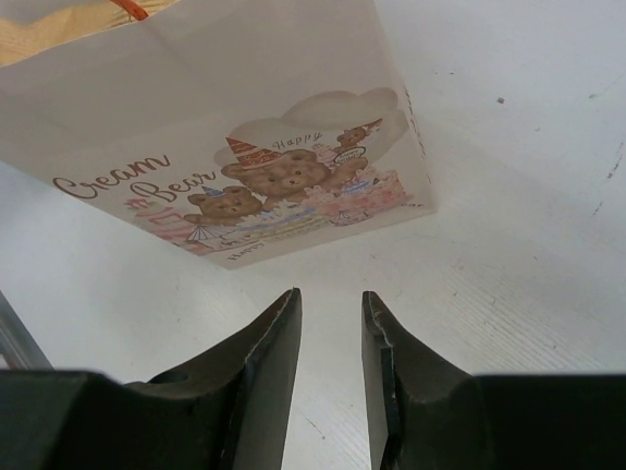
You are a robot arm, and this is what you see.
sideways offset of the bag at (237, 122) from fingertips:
left: 4.8 cm
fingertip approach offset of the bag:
9.8 cm
